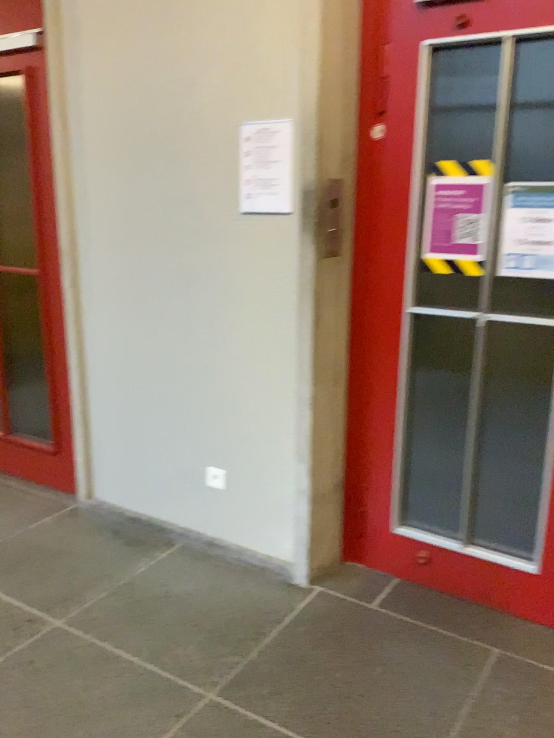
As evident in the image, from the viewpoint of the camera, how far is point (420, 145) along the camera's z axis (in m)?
2.32

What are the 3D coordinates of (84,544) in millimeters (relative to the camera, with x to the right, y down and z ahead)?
(-826, 756, 2924)

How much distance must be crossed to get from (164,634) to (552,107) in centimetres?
379

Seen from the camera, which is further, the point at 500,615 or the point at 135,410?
the point at 135,410

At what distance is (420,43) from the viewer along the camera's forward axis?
2.23 m

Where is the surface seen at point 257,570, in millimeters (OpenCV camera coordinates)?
(-78, 810, 2734)

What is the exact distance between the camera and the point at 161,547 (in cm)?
291

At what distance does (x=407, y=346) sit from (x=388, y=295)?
0.20 m

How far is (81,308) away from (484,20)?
1947 millimetres

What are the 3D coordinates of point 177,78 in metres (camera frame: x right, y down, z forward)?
(-0.37, -1.07, 2.52)

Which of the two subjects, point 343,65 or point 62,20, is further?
point 62,20

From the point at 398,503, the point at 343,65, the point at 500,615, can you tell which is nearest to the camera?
the point at 343,65

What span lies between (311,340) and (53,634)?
4.44 ft

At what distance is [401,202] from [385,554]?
1.34 meters

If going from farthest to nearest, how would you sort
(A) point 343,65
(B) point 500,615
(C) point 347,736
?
(B) point 500,615 → (A) point 343,65 → (C) point 347,736

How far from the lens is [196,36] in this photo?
245 centimetres

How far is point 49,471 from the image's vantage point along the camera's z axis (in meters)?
3.48

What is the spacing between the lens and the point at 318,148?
2.29 metres

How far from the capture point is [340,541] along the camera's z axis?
2.73 m

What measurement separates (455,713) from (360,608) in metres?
0.57

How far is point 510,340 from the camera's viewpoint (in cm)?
452

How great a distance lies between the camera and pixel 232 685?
82.0 inches

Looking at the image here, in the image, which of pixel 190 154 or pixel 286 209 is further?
pixel 190 154
